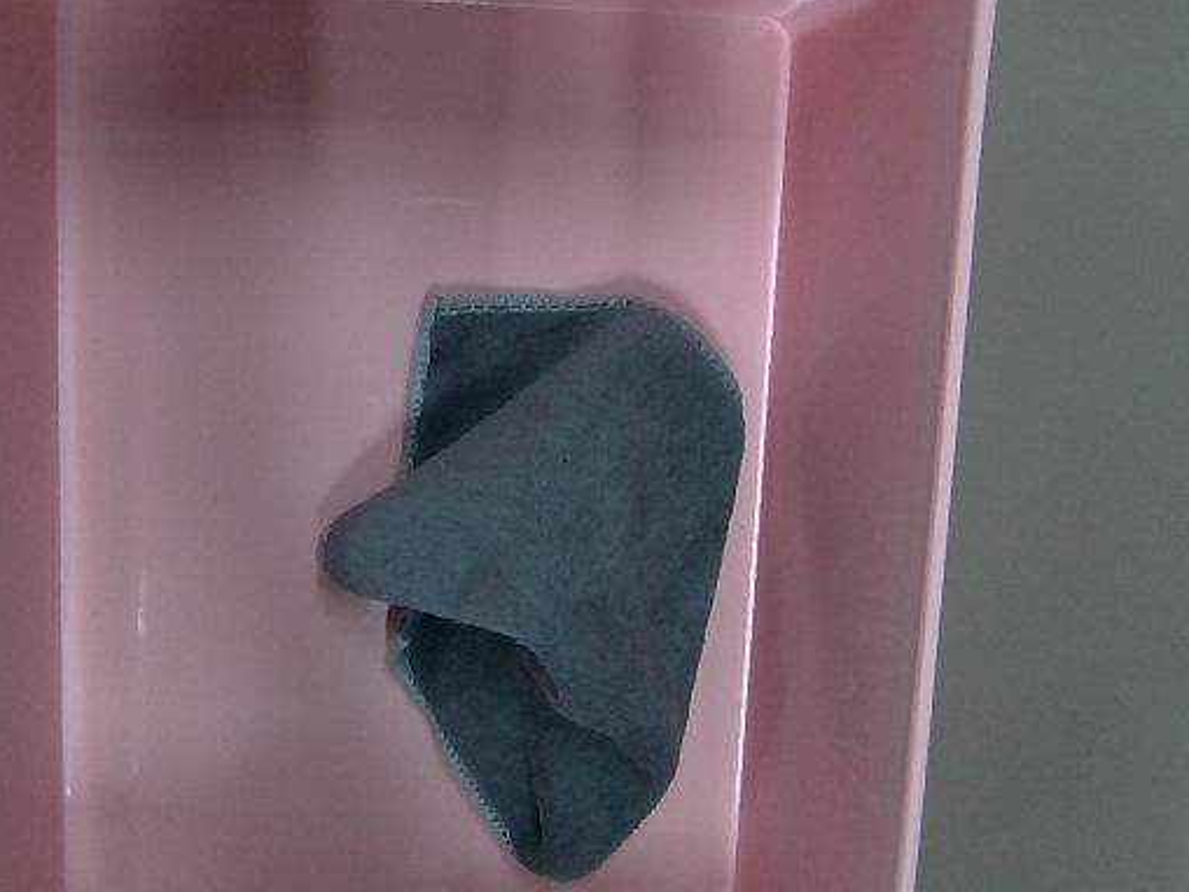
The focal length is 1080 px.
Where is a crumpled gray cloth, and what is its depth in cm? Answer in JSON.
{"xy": [571, 568], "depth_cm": 29.7}
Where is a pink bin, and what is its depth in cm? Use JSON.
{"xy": [874, 358], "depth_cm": 28.8}
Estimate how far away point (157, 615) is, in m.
0.342
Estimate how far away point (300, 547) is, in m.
0.344
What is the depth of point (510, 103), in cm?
33.2
